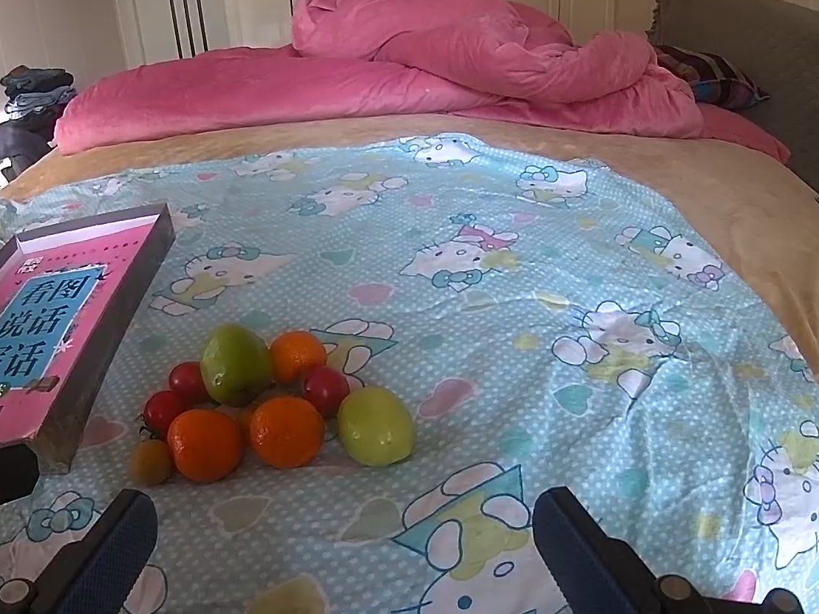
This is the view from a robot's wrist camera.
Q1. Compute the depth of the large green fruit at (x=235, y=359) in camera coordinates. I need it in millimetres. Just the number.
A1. 257

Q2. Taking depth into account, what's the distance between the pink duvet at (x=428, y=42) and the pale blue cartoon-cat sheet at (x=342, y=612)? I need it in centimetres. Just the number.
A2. 85.0

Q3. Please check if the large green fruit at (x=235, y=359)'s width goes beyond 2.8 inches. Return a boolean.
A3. False

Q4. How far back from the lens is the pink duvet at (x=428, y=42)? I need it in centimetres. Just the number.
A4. 66.1

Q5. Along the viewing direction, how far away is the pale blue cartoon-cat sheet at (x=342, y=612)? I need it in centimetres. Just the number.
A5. 18.2

